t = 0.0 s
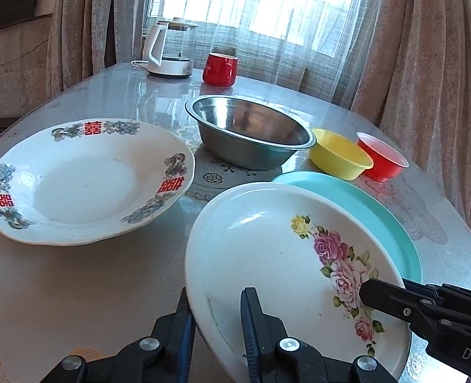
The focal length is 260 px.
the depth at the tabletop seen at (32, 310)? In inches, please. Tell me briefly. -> Estimated at 4.5in.
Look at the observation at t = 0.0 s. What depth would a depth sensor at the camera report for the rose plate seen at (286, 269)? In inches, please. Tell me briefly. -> It's roughly 6.1in from the lens.
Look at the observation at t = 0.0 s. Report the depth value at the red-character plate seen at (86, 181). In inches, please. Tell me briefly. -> It's 8.5in away.
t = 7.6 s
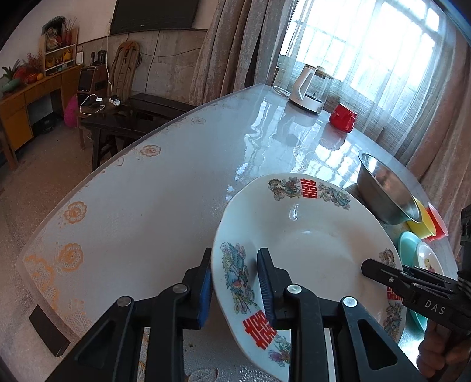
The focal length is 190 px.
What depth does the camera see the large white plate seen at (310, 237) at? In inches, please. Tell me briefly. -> I'd estimate 6.4in.
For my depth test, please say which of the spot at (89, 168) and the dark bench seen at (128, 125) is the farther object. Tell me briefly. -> I'd go with the spot at (89, 168).
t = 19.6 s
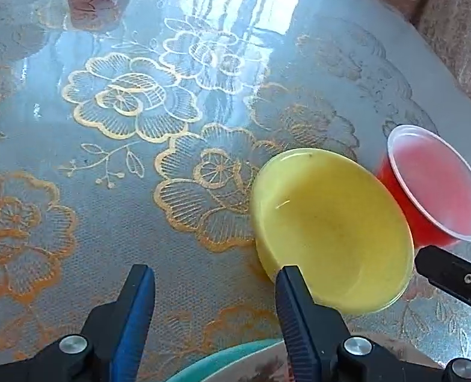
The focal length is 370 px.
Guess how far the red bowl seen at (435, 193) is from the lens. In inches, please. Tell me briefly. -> Roughly 12.2in from the viewpoint.
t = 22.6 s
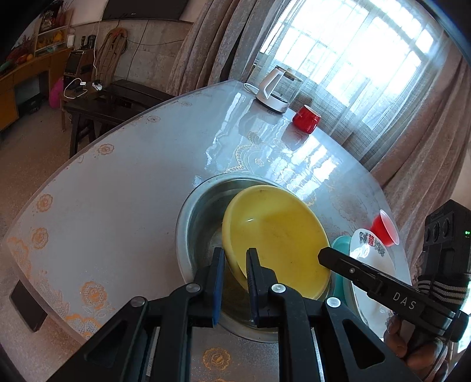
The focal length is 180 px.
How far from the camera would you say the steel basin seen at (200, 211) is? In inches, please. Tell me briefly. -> About 6.3in from the camera.
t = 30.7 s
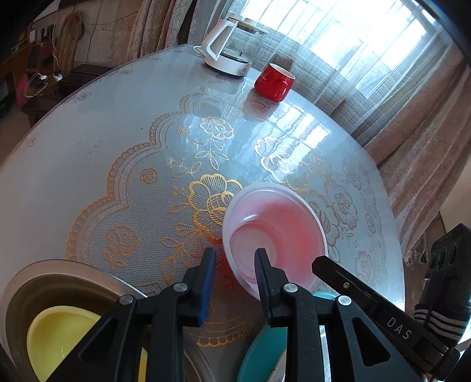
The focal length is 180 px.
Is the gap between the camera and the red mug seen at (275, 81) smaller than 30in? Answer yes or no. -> yes
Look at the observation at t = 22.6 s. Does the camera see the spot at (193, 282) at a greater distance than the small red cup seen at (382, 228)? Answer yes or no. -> no
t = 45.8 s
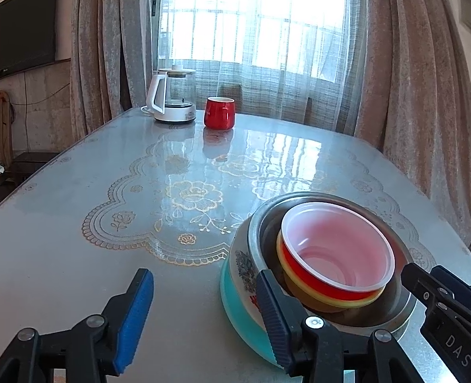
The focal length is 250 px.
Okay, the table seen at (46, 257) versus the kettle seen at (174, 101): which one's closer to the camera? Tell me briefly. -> The table.
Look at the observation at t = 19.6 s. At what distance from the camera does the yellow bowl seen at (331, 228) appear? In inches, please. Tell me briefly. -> Approximately 10.3in.
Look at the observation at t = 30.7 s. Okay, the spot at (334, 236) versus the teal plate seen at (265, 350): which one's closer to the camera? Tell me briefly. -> Pretty sure it's the teal plate seen at (265, 350).
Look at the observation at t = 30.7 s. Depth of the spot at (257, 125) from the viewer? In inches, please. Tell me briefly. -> The spot at (257, 125) sits about 12.6in away.
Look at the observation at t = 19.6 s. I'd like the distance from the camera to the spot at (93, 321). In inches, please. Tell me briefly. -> The depth is 3.3in.
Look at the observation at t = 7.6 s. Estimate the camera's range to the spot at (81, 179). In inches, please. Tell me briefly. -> It's 42.1in away.
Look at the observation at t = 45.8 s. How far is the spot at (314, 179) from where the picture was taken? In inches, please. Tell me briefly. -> Roughly 19.3in from the viewpoint.
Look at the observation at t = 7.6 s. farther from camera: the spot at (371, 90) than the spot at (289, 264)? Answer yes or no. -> yes
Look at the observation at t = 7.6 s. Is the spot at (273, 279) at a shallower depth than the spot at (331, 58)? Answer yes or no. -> yes
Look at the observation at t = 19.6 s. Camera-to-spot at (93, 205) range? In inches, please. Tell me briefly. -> I'd estimate 8.6in.
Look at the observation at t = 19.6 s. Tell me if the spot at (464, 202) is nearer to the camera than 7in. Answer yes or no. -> no
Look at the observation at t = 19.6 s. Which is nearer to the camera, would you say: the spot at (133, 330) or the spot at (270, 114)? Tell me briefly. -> The spot at (133, 330) is closest.
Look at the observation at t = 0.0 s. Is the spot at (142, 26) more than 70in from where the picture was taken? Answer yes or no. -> no
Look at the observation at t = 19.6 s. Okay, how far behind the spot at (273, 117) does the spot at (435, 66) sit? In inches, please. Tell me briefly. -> I'd say 9.8in.
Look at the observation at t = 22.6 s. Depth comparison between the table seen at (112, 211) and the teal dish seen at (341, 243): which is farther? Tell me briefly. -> The teal dish is further away.
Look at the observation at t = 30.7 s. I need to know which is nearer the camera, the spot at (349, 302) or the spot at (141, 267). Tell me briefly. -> The spot at (349, 302) is closer.
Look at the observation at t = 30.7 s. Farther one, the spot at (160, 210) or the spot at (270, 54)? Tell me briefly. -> The spot at (270, 54) is the farther one.
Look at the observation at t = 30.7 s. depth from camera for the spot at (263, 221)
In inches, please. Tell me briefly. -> I'd estimate 7.8in.
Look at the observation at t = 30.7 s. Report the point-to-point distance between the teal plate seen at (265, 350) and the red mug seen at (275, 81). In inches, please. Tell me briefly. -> Looks like 19.8in.
